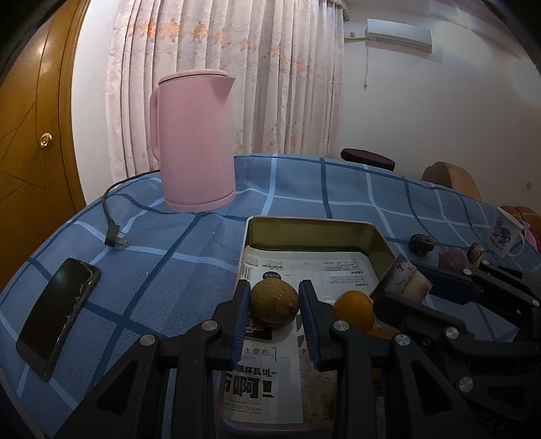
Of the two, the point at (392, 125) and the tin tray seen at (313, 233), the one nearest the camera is the tin tray seen at (313, 233).
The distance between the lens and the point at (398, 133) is 2.0 metres.
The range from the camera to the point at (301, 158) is 0.4 metres.
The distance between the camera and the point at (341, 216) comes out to 0.3 metres.
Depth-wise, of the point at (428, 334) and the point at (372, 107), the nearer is the point at (428, 334).
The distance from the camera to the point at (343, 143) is 2.4 metres.
